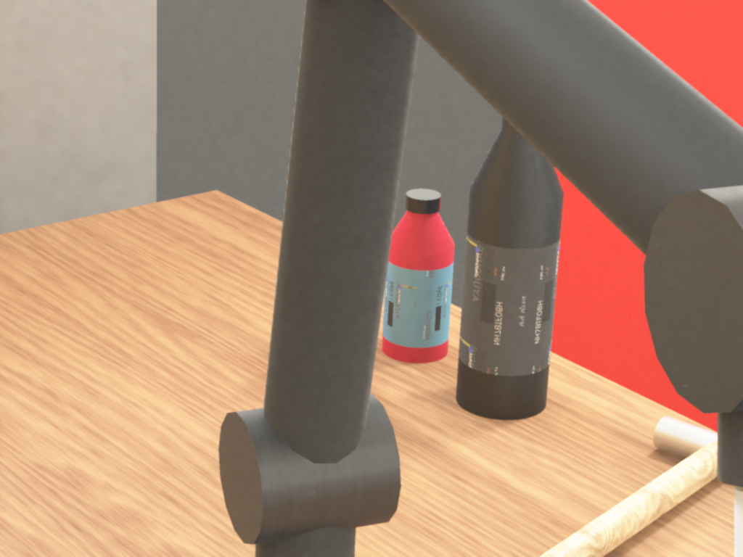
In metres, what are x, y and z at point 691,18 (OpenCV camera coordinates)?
(0.481, -0.391, 2.869)

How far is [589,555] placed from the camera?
132.9 cm

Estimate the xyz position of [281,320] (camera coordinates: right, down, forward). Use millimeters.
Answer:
(-51, 24, 1083)

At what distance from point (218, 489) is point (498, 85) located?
0.679 meters

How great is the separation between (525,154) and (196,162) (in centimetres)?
344.0

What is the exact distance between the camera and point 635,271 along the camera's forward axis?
3.069 m

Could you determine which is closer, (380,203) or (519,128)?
(519,128)

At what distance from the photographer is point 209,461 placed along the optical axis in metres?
1.475

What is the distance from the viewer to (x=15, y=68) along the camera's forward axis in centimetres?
203.4

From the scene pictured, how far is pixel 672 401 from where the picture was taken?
3.062 meters

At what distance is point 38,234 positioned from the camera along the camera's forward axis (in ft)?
6.317

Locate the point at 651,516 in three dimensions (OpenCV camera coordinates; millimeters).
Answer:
(204, 174, 1392)

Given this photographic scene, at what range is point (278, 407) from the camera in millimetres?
1108

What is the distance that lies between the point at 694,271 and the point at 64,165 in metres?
1.503

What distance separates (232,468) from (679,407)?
198.7 cm

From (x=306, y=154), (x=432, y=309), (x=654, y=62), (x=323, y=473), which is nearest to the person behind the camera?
(x=654, y=62)

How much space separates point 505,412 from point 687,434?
6.01 inches

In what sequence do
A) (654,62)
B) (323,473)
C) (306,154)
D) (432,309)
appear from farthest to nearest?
1. (432,309)
2. (323,473)
3. (306,154)
4. (654,62)

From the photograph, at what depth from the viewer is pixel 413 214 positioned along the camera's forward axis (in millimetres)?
1637

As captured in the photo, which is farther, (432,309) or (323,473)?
(432,309)

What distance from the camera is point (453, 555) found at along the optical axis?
1.355 meters

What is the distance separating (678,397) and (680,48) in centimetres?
55.9
